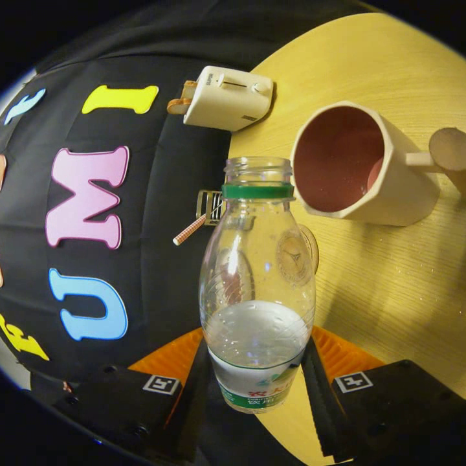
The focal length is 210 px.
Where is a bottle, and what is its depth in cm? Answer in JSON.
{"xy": [257, 270], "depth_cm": 8.8}
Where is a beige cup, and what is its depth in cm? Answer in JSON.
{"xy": [364, 172], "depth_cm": 18.5}
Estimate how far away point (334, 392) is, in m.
0.06
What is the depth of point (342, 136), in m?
0.14
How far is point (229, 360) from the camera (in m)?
0.09
